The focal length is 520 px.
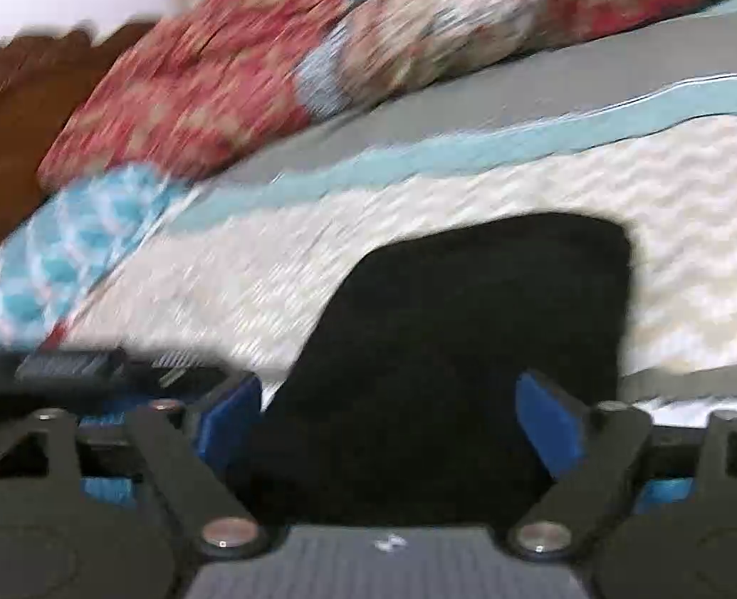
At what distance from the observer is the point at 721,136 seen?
0.33 meters

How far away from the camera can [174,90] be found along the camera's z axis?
3.341 feet

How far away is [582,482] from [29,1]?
1.61m

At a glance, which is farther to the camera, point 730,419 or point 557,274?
point 557,274

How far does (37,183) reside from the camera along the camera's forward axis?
1.02m

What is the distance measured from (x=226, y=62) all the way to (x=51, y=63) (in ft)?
1.60

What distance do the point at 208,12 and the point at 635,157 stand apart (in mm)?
1170

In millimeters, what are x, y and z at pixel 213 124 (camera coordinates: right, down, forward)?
(-286, -315, 910)

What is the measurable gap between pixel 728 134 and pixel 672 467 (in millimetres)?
371

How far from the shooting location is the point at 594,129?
1.485ft

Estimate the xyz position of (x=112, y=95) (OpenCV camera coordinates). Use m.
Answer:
(-0.625, -0.479, 1.109)

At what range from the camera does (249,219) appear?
680mm

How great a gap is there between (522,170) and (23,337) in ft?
2.40

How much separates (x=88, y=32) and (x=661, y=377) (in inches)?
58.35

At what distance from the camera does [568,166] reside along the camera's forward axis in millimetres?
432

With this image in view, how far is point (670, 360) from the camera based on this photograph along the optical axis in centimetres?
23.1

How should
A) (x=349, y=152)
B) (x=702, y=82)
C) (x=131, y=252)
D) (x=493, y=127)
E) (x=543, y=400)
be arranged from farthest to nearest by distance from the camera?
(x=131, y=252) → (x=349, y=152) → (x=493, y=127) → (x=702, y=82) → (x=543, y=400)

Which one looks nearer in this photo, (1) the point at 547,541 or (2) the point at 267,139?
(1) the point at 547,541

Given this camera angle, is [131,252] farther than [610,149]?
Yes

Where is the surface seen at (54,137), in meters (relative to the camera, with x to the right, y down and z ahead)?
(-0.755, -0.368, 1.068)

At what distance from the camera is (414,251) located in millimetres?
313

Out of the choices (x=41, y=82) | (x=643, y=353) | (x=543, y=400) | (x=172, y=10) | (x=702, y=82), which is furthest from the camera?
(x=172, y=10)

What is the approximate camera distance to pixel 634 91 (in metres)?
0.47
